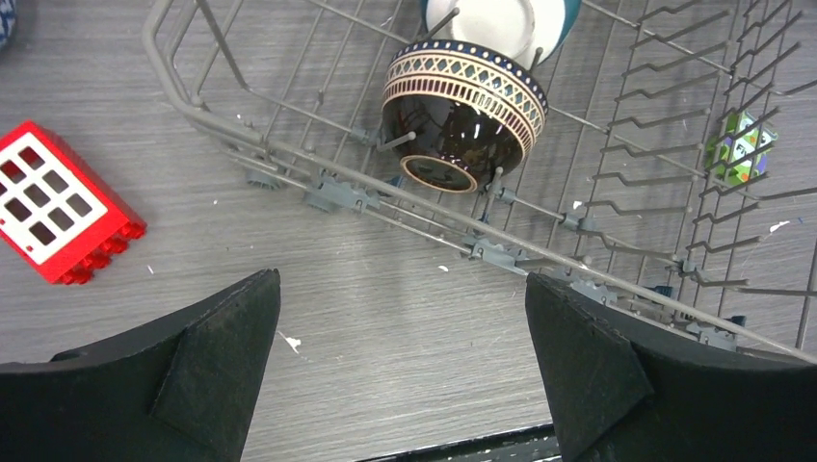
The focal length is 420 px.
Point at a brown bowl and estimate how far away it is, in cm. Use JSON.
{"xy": [463, 98], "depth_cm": 23.1}
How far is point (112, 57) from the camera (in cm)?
32.5
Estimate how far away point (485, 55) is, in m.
0.230
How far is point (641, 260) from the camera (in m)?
0.392
